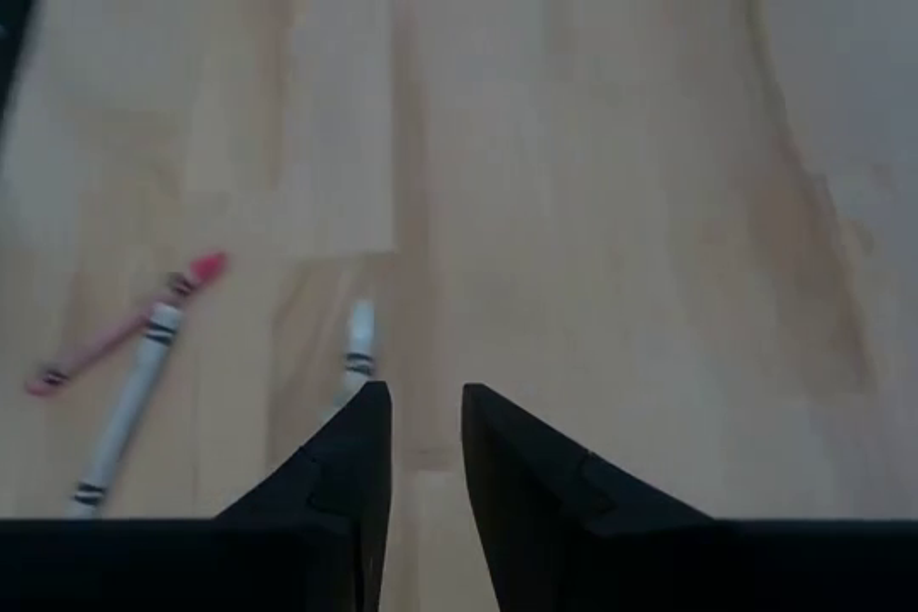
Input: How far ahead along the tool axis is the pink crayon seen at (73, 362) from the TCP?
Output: 9.9 centimetres.
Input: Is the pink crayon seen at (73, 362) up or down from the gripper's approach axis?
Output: Down.
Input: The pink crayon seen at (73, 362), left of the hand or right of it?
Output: Left.
